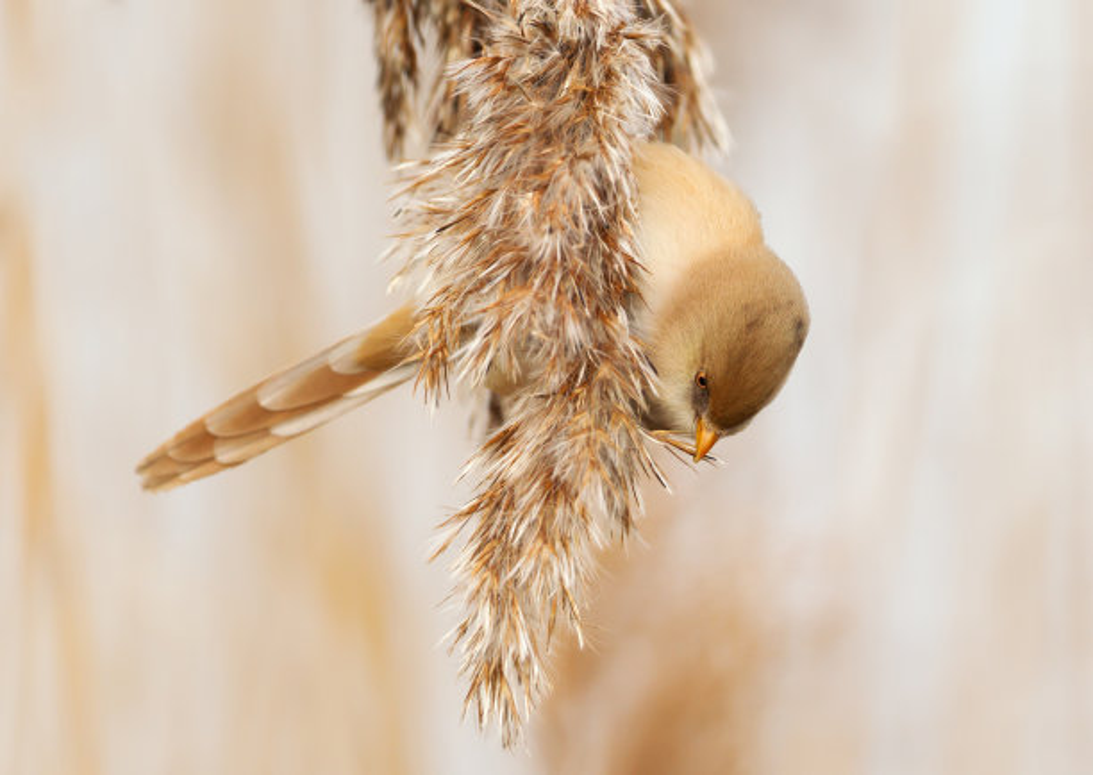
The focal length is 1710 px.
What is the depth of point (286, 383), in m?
0.34
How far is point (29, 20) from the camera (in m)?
0.43
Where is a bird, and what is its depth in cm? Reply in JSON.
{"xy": [677, 320], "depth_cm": 31.6}
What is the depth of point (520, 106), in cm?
29.8
